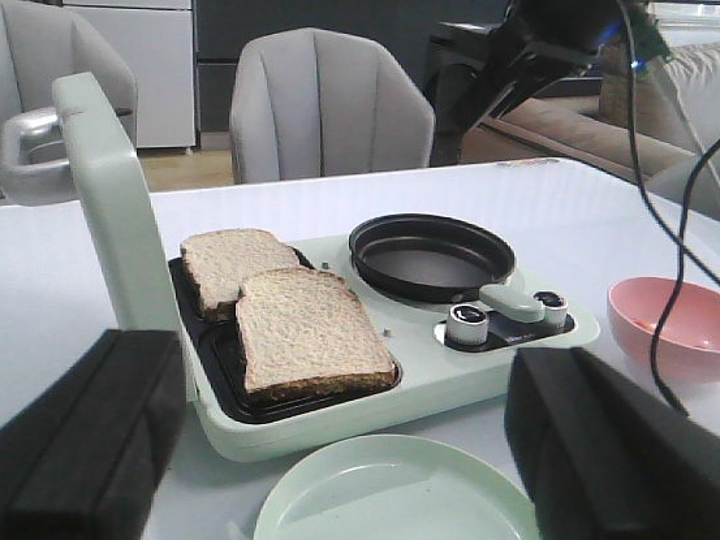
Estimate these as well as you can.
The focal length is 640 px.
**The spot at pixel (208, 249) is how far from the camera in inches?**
23.7 inches

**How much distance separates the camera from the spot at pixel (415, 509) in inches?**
17.4 inches

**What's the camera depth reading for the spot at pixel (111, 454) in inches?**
3.1 inches

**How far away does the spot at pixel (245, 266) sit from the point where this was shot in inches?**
22.8 inches

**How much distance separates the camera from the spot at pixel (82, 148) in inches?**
12.8 inches

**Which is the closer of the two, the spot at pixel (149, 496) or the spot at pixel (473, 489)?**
the spot at pixel (149, 496)

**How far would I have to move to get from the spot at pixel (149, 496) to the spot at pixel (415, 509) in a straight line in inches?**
14.8 inches

